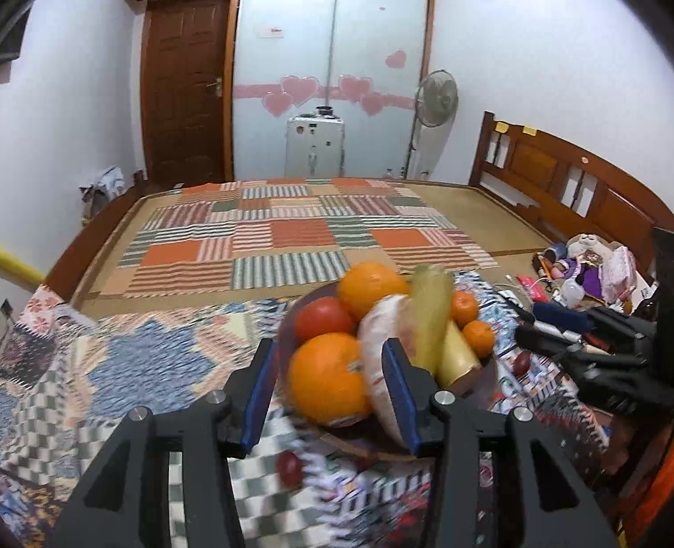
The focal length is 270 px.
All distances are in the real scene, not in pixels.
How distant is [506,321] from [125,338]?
1.429ft

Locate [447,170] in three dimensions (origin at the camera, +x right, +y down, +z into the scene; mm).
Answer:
(822, -774, 1817)

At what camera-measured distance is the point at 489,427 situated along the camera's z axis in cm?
6.4

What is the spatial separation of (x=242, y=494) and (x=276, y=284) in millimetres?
500

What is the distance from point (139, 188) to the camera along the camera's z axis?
975mm

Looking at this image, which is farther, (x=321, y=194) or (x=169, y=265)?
(x=321, y=194)

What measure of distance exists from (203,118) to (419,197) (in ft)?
6.808

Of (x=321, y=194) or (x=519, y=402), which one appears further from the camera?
(x=321, y=194)

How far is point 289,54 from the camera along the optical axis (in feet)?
4.794

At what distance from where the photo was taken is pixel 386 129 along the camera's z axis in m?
1.967

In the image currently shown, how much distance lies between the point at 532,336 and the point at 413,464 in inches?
4.75

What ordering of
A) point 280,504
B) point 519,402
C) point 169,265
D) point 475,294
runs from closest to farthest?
point 280,504 < point 519,402 < point 475,294 < point 169,265

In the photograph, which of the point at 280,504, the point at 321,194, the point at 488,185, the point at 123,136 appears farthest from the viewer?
the point at 123,136

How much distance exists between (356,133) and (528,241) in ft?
4.977

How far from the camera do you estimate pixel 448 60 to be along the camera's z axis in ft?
4.796

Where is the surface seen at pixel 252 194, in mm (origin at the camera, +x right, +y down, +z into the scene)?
(-342, -321, 1038)

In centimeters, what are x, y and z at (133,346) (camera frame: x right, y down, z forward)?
(-20.6, 7.3, 21.2)

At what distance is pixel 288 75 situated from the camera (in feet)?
5.116

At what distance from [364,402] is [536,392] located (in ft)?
0.652

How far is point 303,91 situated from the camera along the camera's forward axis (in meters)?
1.660

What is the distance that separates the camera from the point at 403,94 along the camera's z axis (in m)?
1.816

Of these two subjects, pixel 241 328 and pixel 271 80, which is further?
pixel 271 80

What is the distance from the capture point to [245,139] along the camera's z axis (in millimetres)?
1761
